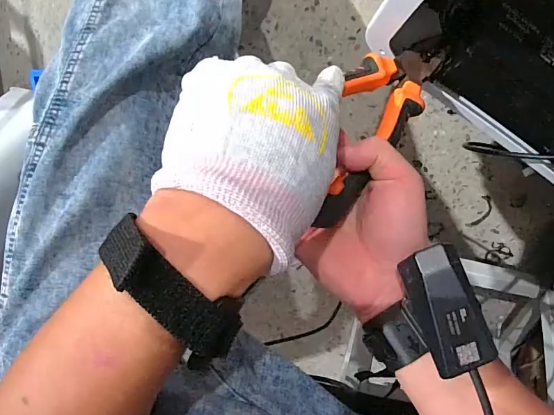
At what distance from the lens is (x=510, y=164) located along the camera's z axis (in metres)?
0.47

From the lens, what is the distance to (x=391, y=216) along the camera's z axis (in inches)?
9.72

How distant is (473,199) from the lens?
525mm

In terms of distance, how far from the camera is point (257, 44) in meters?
0.49

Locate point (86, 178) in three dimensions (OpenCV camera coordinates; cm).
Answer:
(-12.9, -1.7, 26.8)

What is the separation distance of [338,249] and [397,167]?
61mm

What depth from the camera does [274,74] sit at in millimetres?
199

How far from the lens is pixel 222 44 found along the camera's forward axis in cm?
35.3

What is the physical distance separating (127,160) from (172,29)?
0.346 feet

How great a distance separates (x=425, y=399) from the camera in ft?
0.76

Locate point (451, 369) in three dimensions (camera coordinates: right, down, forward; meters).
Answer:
(0.084, 0.085, 0.195)

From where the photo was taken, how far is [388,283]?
0.24m

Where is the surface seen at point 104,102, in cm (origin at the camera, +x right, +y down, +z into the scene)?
(-12.5, -7.0, 28.0)

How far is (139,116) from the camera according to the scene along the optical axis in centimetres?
29.2

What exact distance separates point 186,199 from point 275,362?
202 millimetres
